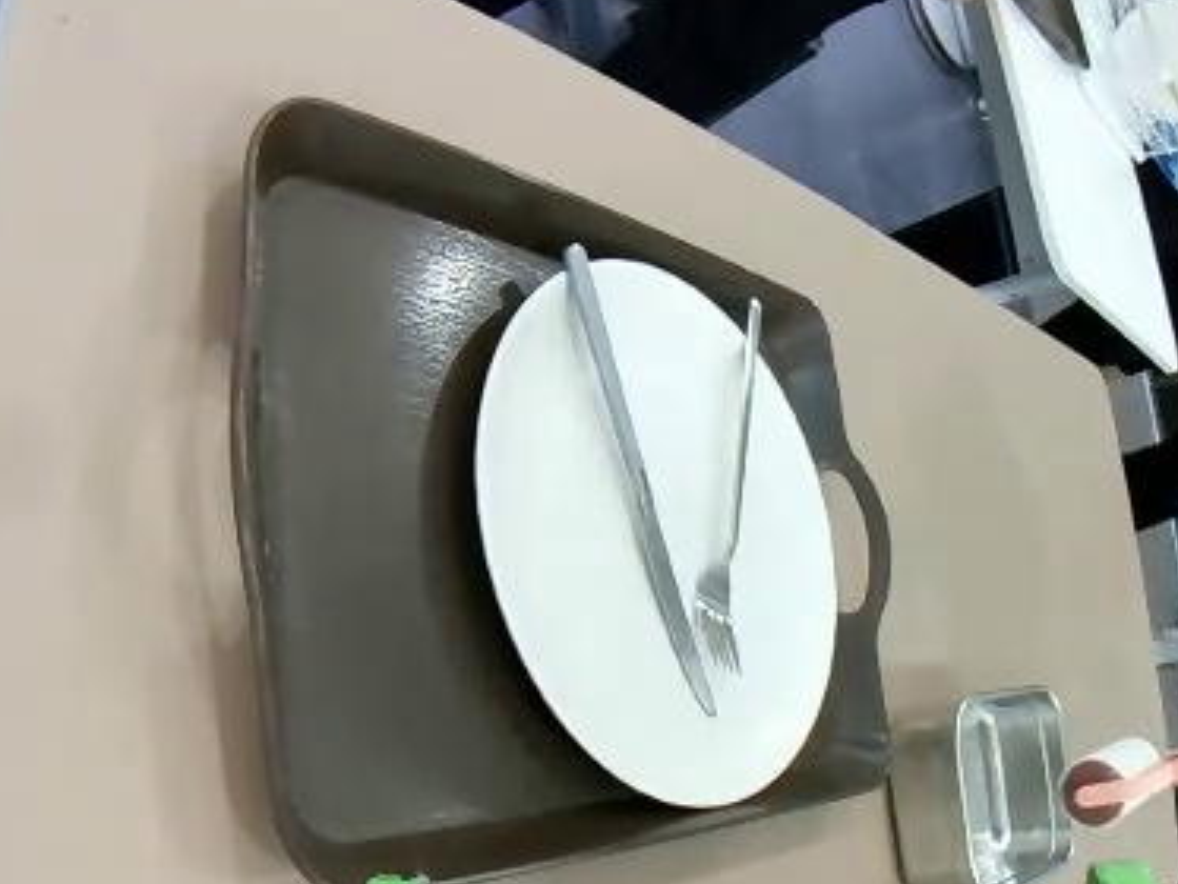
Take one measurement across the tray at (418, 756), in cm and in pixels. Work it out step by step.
True size ≈ 27.9 cm
Edges: (517, 178), (603, 848)
Size in pixels = √((603 − 517)² + (848 − 178)²) = 675 px
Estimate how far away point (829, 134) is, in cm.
268.4
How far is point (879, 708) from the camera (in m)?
0.653
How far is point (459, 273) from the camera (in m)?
0.464
